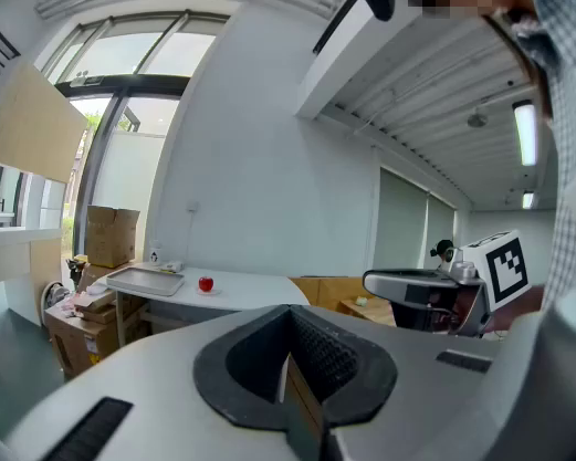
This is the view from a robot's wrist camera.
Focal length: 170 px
Looking at this photo, what's the depth of pixel (226, 135)? Use metres. Tell me briefly. Looks like 1.34 m.
Which sits closer to the camera, pixel (406, 98) or the apple at (205, 285), in this frame? Tell me briefly. Should be the apple at (205, 285).
Compute the depth of pixel (357, 163) in camera coordinates. Use metres. Tell me briefly. It's about 1.86 m away.
